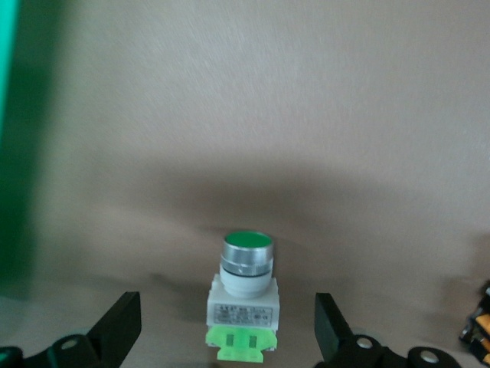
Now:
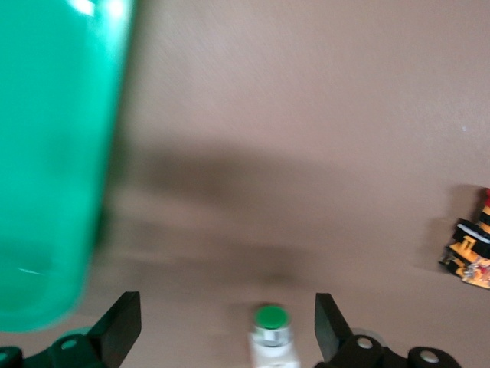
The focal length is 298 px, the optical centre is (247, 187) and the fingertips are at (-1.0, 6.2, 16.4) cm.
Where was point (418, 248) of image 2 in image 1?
[426, 316]
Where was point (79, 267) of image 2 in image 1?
out of view
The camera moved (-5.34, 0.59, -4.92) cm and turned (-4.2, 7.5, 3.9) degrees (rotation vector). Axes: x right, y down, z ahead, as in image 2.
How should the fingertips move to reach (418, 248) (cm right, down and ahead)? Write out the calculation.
Same point in image 1: (426, 316)
Lens distortion: small
Corrected for the turn = (426, 316) rotated by (4.2, -7.5, -3.9) degrees = (379, 273)
Disparity in x = 379 - 418 = -39 px
Pixels from centre = 379 - 247 = 132 px
Depth = (focal length * move right - pixels from centre * move ahead) / disparity = (298 * (-5.34) - 132 * (-4.92)) / (-39) = (-1591.32 - (-649.44)) / (-39) = -941.88 / (-39) = 24.2 cm
Right of the camera ≈ 14.1 cm
Down from the camera ≈ 5.0 cm
Offset = (right, down, depth) - fingertips = (14.1, 5.0, 24.2) - (-1.0, 6.2, 16.4) = (15.1, -1.2, 7.8) cm
Would closing now pinch that exact spot? no
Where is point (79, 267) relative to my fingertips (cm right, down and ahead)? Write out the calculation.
Same point in image 1: out of view, so can't triangulate
Depth ≈ 17.9 cm
Right of the camera = (x - centre x) * depth / focal length = (79 - 247) * 17.9 / 298 = -10.1 cm
Down from the camera = (y - centre y) * depth / focal length = (267 - 187) * 17.9 / 298 = 4.8 cm
Offset = (right, down, depth) - fingertips = (-10.1, 4.8, 17.9) - (-1.0, 6.2, 16.4) = (-9.1, -1.4, 1.5) cm
Would closing now pinch that exact spot? no
